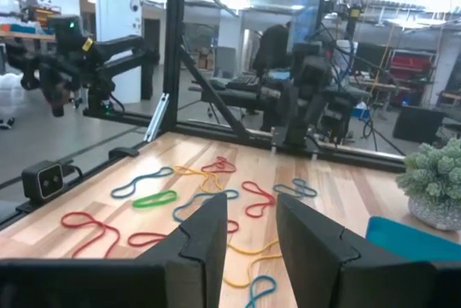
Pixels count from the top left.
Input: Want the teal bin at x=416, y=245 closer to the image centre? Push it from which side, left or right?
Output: Right.
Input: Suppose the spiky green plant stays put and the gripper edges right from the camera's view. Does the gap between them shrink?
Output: Yes.
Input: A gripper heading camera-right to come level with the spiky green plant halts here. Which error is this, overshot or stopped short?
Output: Stopped short.
